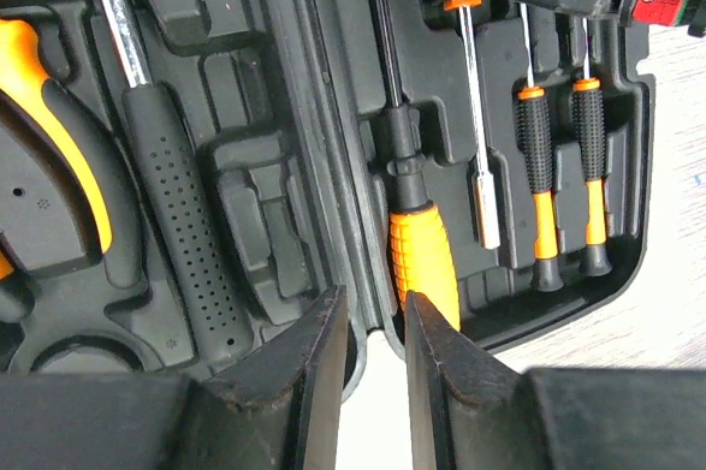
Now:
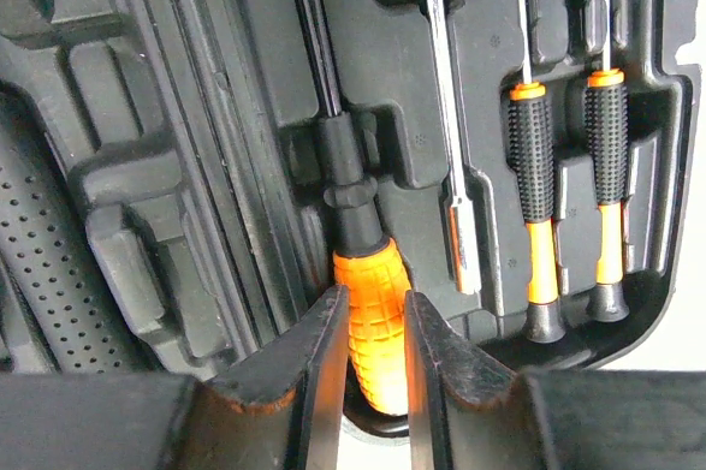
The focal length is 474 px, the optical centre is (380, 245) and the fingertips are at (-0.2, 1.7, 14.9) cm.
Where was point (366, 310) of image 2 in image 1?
[415, 256]
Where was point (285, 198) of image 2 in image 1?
[362, 166]
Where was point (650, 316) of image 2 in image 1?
[628, 271]
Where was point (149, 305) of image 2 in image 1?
[260, 247]
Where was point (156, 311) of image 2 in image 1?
[264, 253]
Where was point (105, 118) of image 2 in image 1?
[224, 109]
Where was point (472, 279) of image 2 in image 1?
[492, 237]
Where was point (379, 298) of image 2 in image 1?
[424, 248]
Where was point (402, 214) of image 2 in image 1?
[440, 185]
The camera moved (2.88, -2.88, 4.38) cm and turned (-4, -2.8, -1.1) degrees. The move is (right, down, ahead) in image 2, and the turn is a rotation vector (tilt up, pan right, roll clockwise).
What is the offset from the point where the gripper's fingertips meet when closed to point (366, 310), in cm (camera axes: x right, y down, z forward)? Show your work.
In image 1: (415, 256)
Lens distortion: small
Without the rotation = (415, 256) rotated by (4, 2.8, 1.1) degrees = (439, 224)
Shift in y = 224 - 310 = -86 px
Pixels from centre = 224 - 245 = -21 px
Depth = (focal length * move down - pixels from centre * move ahead) / shift = (474 * (-2.88) - (-21) * 4.38) / (-86) = (-1365.12 - (-91.98)) / (-86) = -1273.14 / (-86) = 14.8 cm
Right of the camera = (x - centre x) * depth / focal length = (366 - 380) * 14.8 / 474 = -0.4 cm
Down from the camera = (y - centre y) * depth / focal length = (310 - 245) * 14.8 / 474 = 2.0 cm
From the fingertips = (right, down, depth) - fingertips = (-0.4, 2.0, 14.8) - (-0.2, 1.7, 14.9) = (-0.2, 0.3, -0.1) cm
Is that point where the fingertips would close? yes
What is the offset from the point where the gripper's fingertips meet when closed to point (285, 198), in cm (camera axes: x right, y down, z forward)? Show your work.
In image 1: (362, 166)
Lens distortion: small
Without the rotation = (362, 166) rotated by (4, 2.8, 1.1) degrees = (387, 131)
Shift in x = 387 - 285 = 102 px
Pixels from centre = 387 - 380 = 7 px
Depth = (focal length * move right - pixels from centre * move ahead) / shift = (474 * 2.88 - 7 * 4.38) / 102 = (1365.12 - 30.66) / 102 = 1334.46 / 102 = 13.1 cm
Right of the camera = (x - centre x) * depth / focal length = (285 - 380) * 13.1 / 474 = -2.6 cm
Down from the camera = (y - centre y) * depth / focal length = (198 - 245) * 13.1 / 474 = -1.3 cm
From the fingertips = (right, down, depth) - fingertips = (-2.6, -1.3, 13.1) - (-0.2, 1.7, 14.9) = (-2.4, -3.0, -1.8) cm
Is that point where the fingertips would close? no
